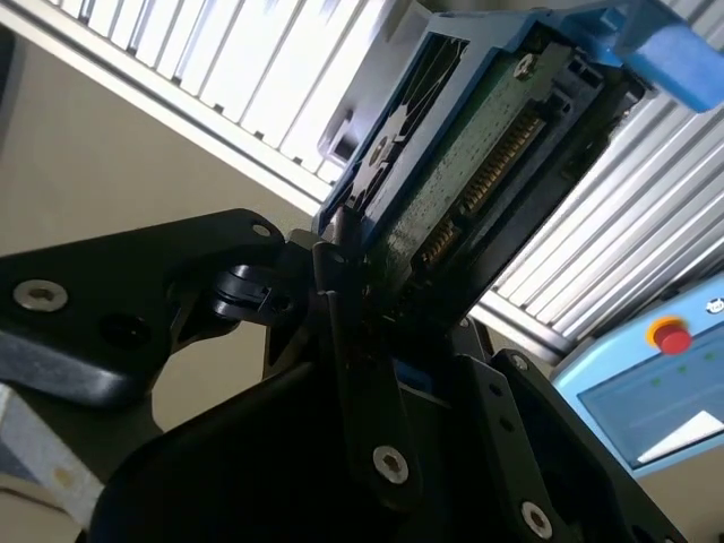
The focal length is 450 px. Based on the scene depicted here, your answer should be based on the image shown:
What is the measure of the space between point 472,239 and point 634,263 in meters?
0.413

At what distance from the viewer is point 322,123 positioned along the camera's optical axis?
0.399 meters

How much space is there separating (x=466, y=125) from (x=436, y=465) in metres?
0.084

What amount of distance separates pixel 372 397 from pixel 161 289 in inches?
1.67

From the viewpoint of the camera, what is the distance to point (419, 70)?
0.591 feet

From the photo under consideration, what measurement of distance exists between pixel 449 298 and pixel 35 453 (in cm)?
8.7

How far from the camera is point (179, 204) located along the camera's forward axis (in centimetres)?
134.5

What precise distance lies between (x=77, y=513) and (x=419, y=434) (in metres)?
0.056

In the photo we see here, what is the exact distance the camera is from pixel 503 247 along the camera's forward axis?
4.20 inches

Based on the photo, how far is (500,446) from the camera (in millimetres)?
80

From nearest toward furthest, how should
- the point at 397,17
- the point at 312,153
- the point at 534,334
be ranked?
1. the point at 397,17
2. the point at 312,153
3. the point at 534,334

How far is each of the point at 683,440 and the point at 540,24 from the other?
0.579m

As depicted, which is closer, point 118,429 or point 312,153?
point 118,429

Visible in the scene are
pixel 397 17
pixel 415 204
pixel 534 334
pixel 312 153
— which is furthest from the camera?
pixel 534 334

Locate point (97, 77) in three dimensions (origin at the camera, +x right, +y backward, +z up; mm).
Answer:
(-230, -390, 169)

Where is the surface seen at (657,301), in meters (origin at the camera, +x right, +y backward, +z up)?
(0.299, -0.445, -0.032)

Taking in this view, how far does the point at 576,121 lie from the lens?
3.71 inches

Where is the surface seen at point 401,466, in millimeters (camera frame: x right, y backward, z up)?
(6, -69, -30)

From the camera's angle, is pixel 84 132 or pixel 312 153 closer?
pixel 312 153

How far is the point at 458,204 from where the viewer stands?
10.7cm

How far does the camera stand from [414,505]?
2.52 inches

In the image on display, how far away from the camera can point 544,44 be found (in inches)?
4.00

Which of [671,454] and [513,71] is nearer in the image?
[513,71]
